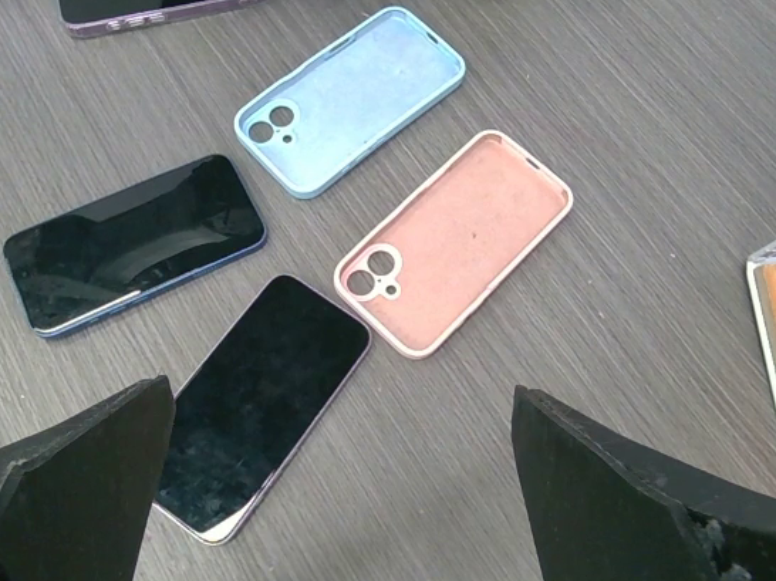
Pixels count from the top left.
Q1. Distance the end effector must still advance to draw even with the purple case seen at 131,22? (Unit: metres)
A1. About 0.350 metres.

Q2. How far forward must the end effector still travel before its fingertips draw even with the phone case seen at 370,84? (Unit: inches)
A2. About 12.0 inches.

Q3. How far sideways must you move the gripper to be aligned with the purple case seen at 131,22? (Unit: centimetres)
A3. Left 15.0 centimetres.

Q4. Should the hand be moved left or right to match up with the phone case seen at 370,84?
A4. Right.

